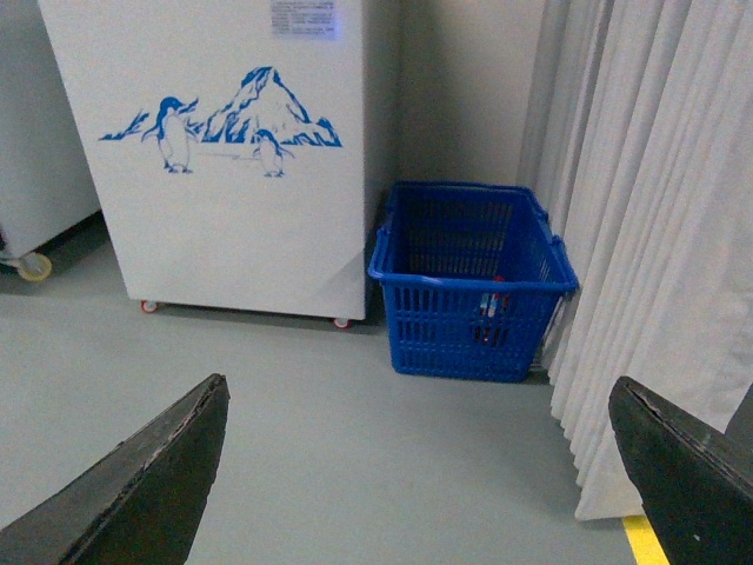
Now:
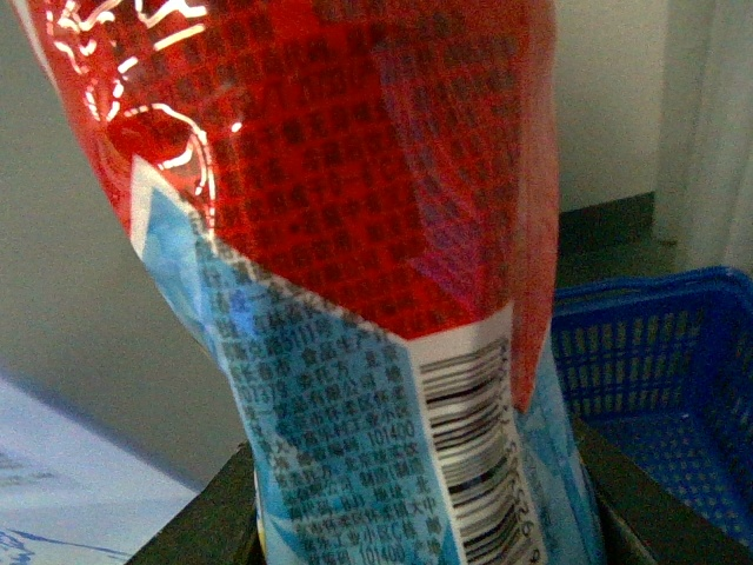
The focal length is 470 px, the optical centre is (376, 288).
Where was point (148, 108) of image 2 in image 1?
out of view
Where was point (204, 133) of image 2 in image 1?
out of view
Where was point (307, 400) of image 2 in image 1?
moved
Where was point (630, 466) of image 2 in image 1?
on the gripper
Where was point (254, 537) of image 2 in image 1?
on the gripper
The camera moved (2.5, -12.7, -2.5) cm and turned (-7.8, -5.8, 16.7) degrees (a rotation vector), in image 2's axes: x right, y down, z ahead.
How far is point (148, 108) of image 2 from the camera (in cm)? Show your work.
In image 1: out of view, so can't triangulate
Depth ≈ 6.0 cm
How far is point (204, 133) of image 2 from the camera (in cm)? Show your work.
In image 1: out of view, so can't triangulate
Depth ≈ 5.8 cm
